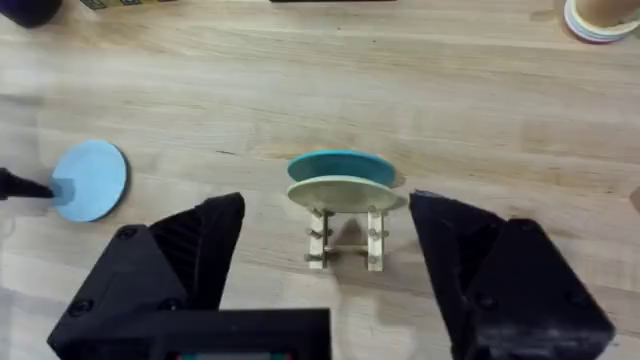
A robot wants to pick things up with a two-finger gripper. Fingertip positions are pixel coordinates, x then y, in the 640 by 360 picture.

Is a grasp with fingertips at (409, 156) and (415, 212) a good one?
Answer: No

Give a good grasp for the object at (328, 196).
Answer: [[329, 162], [333, 212]]

